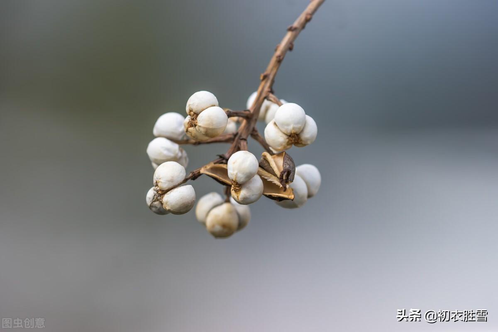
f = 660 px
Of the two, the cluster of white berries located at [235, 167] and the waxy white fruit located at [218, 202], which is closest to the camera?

The cluster of white berries is closer to the camera.

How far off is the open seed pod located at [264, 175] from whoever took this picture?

Approximately 14.6 centimeters.

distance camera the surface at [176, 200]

The surface at [176, 200] sits about 14.5 centimeters away.

